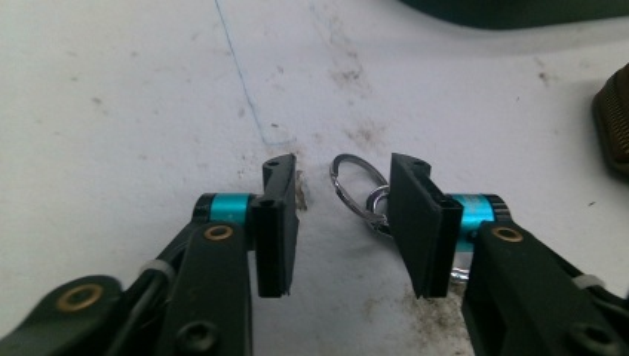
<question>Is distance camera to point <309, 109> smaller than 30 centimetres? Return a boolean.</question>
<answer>true</answer>
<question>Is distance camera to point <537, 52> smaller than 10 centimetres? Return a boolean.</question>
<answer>false</answer>
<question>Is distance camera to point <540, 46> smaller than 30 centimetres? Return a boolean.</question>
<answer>true</answer>
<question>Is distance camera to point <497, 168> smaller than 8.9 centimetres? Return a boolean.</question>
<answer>false</answer>
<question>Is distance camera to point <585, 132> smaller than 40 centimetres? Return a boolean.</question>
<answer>true</answer>
